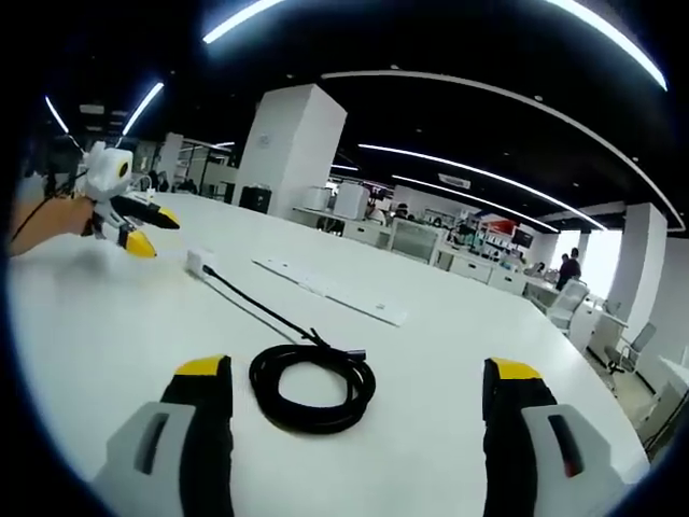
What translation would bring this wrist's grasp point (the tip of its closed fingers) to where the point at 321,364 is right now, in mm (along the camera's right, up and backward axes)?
(-44, -39, -68)

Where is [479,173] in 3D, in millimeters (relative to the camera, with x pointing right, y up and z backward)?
(2801, 2028, -4388)

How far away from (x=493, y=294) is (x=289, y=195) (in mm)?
2826

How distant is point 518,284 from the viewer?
186.6cm

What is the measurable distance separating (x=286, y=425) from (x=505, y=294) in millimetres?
845

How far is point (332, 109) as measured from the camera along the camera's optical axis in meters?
2.992

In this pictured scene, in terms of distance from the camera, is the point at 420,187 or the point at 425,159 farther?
the point at 420,187

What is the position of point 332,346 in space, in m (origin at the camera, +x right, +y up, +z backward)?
(-0.026, -0.089, -0.230)

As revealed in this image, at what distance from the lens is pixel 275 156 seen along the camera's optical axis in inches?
108.25

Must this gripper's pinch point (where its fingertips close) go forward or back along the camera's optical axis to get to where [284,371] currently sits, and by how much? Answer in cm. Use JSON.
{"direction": "forward", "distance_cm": 4.5}

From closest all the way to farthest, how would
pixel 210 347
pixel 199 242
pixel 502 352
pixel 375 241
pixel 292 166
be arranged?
pixel 210 347, pixel 502 352, pixel 199 242, pixel 375 241, pixel 292 166

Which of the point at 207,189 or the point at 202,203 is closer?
the point at 202,203

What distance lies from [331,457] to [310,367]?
92mm

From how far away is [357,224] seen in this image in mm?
2414

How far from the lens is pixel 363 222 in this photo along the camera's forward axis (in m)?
2.534

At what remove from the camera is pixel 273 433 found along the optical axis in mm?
109

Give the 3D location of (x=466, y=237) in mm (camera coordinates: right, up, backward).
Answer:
(2683, 615, -5109)

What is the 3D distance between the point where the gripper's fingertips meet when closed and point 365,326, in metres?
0.165

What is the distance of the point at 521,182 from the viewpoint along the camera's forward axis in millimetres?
3760

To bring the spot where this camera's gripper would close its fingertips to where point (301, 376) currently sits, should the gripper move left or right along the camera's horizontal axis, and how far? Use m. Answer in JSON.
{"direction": "left", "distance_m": 0.058}

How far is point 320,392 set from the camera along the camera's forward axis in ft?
0.526

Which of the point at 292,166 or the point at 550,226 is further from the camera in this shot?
the point at 550,226

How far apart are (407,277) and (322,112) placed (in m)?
3.259

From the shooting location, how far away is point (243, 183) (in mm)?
3020

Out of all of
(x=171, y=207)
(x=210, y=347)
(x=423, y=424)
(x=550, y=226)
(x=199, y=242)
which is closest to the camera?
(x=423, y=424)

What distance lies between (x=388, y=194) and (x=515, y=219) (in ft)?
11.509

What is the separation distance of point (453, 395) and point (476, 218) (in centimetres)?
600.6
